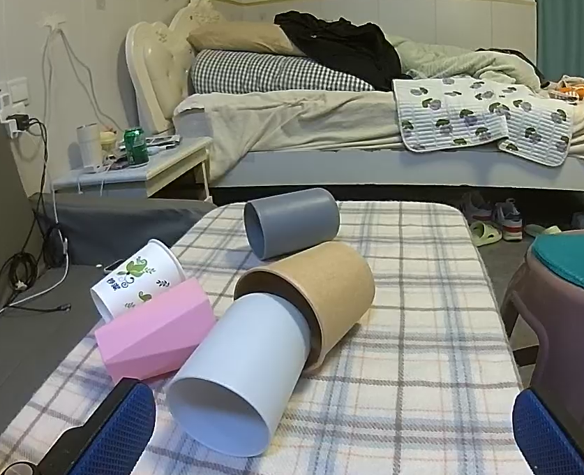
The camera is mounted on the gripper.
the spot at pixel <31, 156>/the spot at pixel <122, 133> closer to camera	the spot at pixel <31, 156>
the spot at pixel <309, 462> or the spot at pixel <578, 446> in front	the spot at pixel <578, 446>
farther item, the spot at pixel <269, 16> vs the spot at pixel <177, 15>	the spot at pixel <269, 16>
